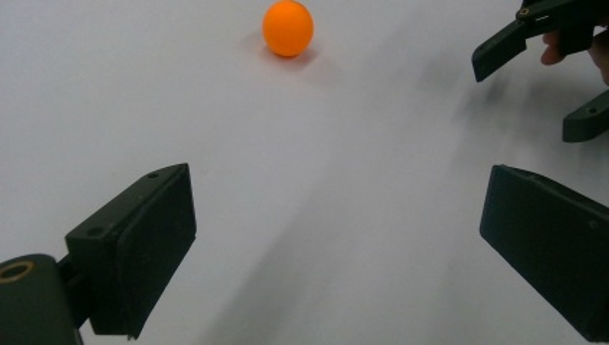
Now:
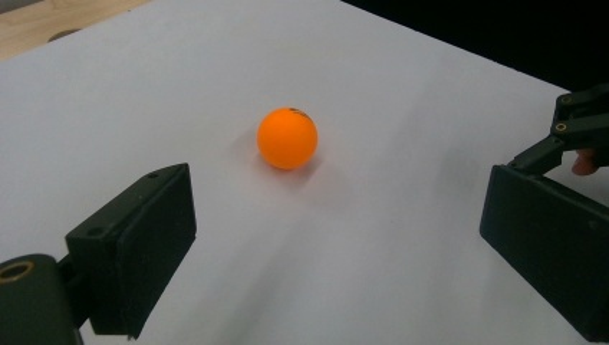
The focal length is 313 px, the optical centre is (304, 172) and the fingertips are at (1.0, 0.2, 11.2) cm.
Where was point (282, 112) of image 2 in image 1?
[282, 3]
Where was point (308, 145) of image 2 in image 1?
[305, 33]
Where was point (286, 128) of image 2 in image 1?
[286, 17]
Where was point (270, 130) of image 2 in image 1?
[273, 19]
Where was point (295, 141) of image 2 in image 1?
[294, 29]
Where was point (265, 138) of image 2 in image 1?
[268, 28]
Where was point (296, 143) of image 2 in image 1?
[295, 30]
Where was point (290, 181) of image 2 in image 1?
[292, 67]
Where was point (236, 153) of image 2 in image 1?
[245, 46]
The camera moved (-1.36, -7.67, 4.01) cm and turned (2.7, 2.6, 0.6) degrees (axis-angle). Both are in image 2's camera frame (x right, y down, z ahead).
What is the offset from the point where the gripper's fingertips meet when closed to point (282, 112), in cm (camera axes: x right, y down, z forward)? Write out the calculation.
In image 1: (282, 3)
Lens distortion: small
Without the rotation = (282, 3) rotated by (-2.7, -2.6, -0.6) degrees = (267, 21)
Disparity in y = 21 - 112 = -91 px
Pixels from centre = 21 - 172 = -151 px
Depth = (focal length · move down - pixels from centre · move ahead) / disparity = (313 · (-7.67) - (-151) · 4.01) / (-91) = (-2400.71 - (-605.51)) / (-91) = -1795.2 / (-91) = 19.7 cm
Right of the camera = (x - centre x) · depth / focal length = (282 - 304) · 19.7 / 313 = -1.4 cm
Down from the camera = (y - centre y) · depth / focal length = (112 - 172) · 19.7 / 313 = -3.8 cm
Offset = (right, down, depth) - fingertips = (-1.4, -3.8, 19.7) - (1.0, 0.2, 11.2) = (-2.4, -4.0, 8.5) cm
Would closing now pinch that exact spot? no
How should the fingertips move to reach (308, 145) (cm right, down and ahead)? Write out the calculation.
In image 1: (305, 33)
Lens distortion: small
Without the rotation = (305, 33) rotated by (-2.7, -2.6, -0.6) degrees = (290, 50)
Disparity in y = 50 - 145 = -95 px
Pixels from centre = 50 - 172 = -122 px
Depth = (focal length · move down - pixels from centre · move ahead) / disparity = (313 · (-7.67) - (-122) · 4.01) / (-95) = (-2400.71 - (-489.22)) / (-95) = -1911.49 / (-95) = 20.1 cm
Right of the camera = (x - centre x) · depth / focal length = (308 - 304) · 20.1 / 313 = 0.3 cm
Down from the camera = (y - centre y) · depth / focal length = (145 - 172) · 20.1 / 313 = -1.7 cm
Offset = (right, down, depth) - fingertips = (0.3, -1.7, 20.1) - (1.0, 0.2, 11.2) = (-0.7, -1.9, 8.9) cm
Would closing now pinch that exact spot? no
